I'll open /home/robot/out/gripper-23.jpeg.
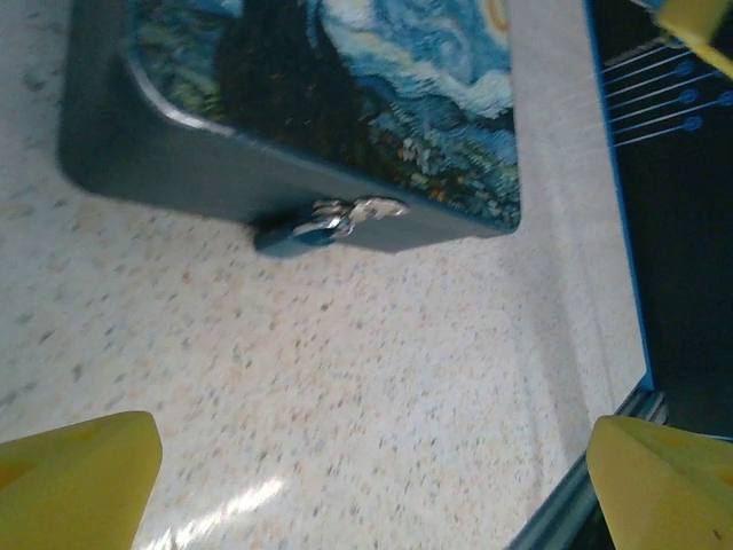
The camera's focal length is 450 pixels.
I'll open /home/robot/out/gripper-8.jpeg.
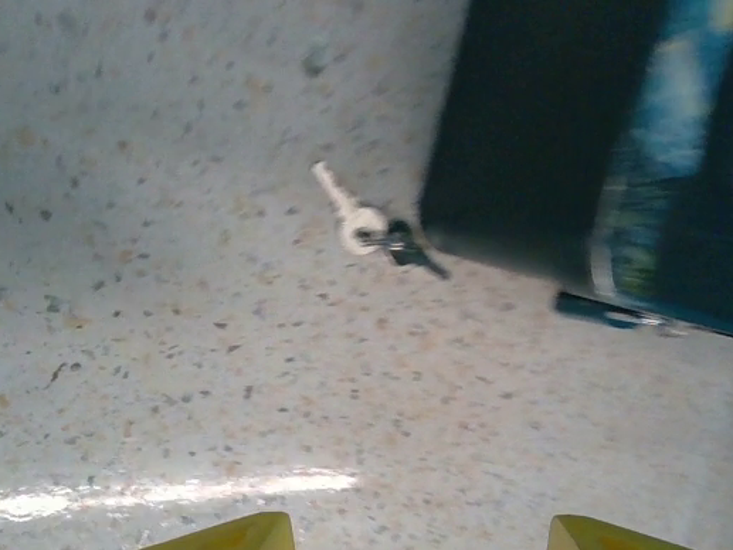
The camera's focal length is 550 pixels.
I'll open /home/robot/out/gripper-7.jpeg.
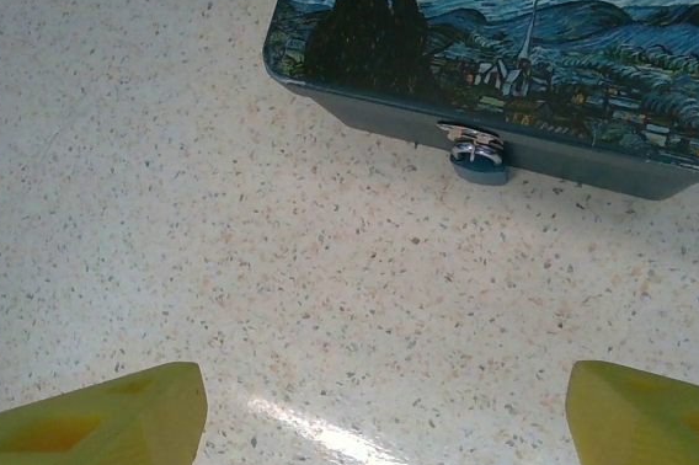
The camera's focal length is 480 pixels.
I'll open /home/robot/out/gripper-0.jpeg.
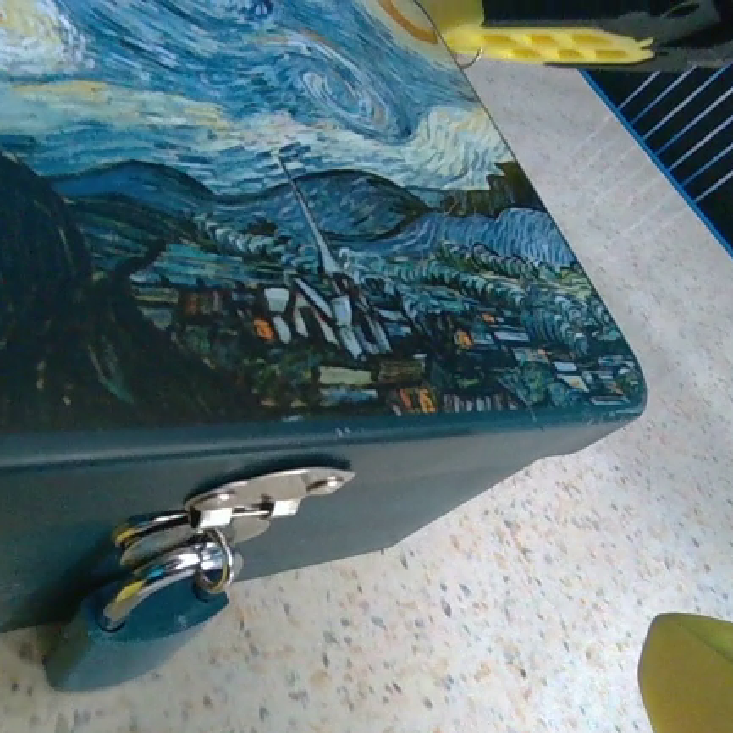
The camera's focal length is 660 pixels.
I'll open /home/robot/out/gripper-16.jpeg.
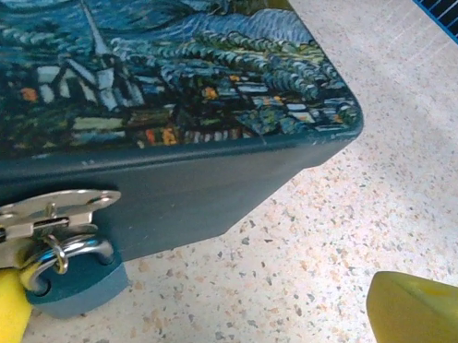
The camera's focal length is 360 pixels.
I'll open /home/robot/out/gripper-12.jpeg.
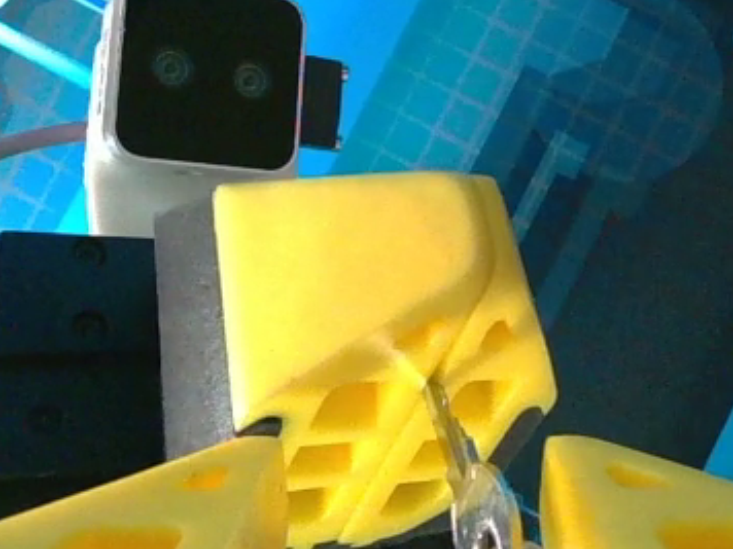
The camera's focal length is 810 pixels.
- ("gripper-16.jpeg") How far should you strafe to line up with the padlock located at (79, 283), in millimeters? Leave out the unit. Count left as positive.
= 30
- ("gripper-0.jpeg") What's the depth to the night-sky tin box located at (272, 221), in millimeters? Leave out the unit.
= 88
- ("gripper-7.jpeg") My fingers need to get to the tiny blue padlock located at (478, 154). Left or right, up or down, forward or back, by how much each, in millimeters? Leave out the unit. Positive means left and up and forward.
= [-39, 4, 119]
